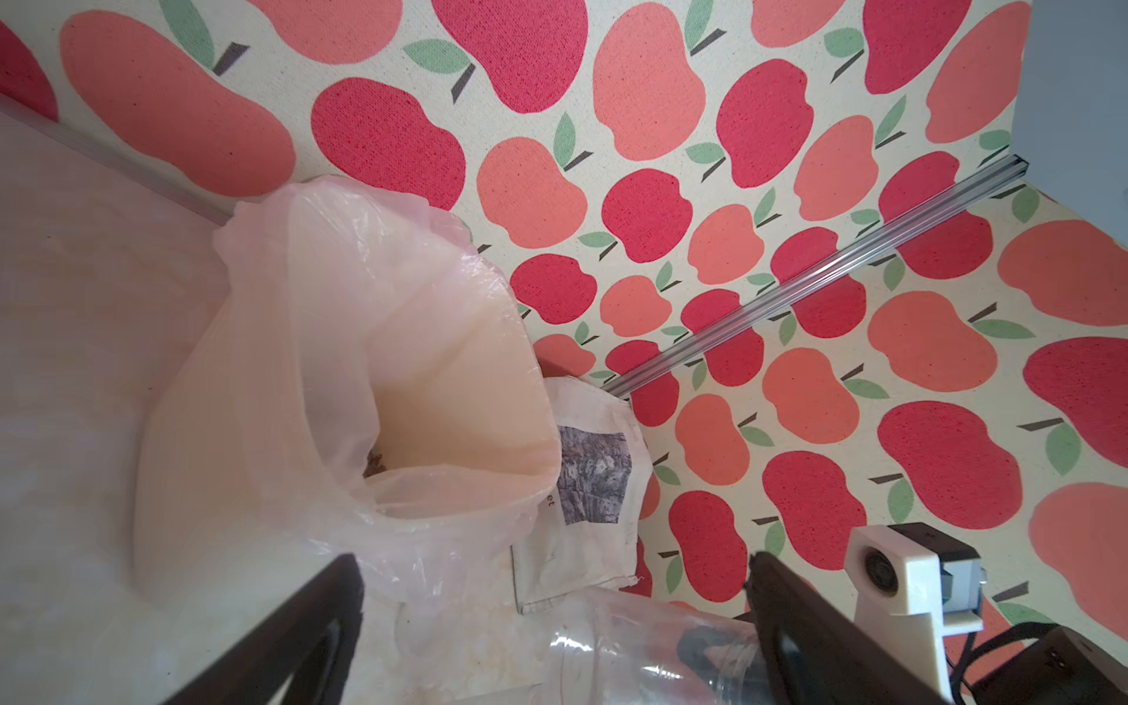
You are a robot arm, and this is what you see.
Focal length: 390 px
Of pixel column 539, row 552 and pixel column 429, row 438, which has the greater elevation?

Pixel column 429, row 438.

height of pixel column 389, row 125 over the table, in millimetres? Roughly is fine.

204 mm.

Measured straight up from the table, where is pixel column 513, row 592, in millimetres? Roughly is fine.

0 mm.

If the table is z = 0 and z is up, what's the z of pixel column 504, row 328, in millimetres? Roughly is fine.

249 mm.

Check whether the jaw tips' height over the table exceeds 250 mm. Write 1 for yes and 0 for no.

1.

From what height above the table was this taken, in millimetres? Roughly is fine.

427 mm.

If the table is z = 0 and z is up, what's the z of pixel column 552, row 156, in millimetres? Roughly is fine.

324 mm.

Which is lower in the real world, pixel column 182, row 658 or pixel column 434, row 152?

Pixel column 182, row 658.

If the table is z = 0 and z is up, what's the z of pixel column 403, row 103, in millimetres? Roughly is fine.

233 mm.

